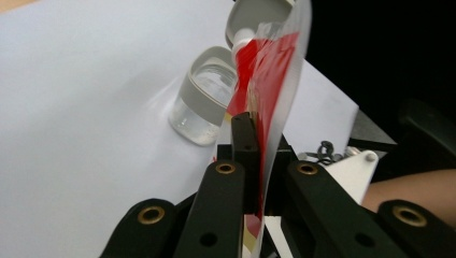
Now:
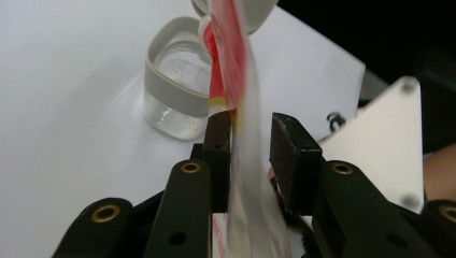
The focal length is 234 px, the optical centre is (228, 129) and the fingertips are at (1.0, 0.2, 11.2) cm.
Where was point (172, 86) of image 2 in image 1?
[202, 95]
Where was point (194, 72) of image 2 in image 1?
[215, 90]
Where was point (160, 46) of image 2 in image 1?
[198, 65]
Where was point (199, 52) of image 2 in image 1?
[224, 74]
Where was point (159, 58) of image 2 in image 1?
[196, 73]
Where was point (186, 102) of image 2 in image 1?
[210, 110]
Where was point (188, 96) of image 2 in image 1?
[213, 105]
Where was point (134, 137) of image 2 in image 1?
[159, 136]
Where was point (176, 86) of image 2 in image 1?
[206, 95]
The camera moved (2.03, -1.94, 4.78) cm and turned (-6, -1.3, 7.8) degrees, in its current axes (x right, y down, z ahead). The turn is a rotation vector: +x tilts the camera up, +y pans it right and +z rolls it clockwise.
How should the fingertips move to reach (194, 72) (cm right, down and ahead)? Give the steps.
In image 1: (215, 90)
Lens distortion: small
Corrected for the turn = (215, 90) rotated by (6, 1.3, -7.8) degrees = (213, 66)
Shift in x = 213 - 194 = 19 px
Pixels from centre = 213 - 228 = -15 px
Depth = (focal length * move right - pixels from centre * move ahead) / shift = (234 * 2.03 - (-15) * 4.78) / 19 = (475.02 - (-71.7)) / 19 = 546.72 / 19 = 28.8 cm
Right of the camera = (x - centre x) * depth / focal length = (194 - 228) * 28.8 / 234 = -4.2 cm
Down from the camera = (y - centre y) * depth / focal length = (72 - 129) * 28.8 / 234 = -7.0 cm
From the fingertips = (right, down, depth) - fingertips = (-4.2, -7.0, 28.8) - (1.0, 0.2, 11.2) = (-5.2, -7.2, 17.6) cm
Between the fingers? no
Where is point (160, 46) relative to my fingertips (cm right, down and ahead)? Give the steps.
In image 1: (198, 65)
Lens distortion: small
Corrected for the turn = (198, 65) rotated by (6, 1.3, -7.8) degrees = (192, 43)
Shift in x = 192 - 160 = 32 px
Pixels from centre = 192 - 228 = -36 px
Depth = (focal length * move right - pixels from centre * move ahead) / shift = (234 * 2.03 - (-36) * 4.78) / 32 = (475.02 - (-172.08)) / 32 = 647.1 / 32 = 20.2 cm
Right of the camera = (x - centre x) * depth / focal length = (160 - 228) * 20.2 / 234 = -5.9 cm
Down from the camera = (y - centre y) * depth / focal length = (46 - 129) * 20.2 / 234 = -7.2 cm
From the fingertips = (right, down, depth) - fingertips = (-5.9, -7.2, 20.2) - (1.0, 0.2, 11.2) = (-6.9, -7.4, 9.0) cm
Between the fingers? no
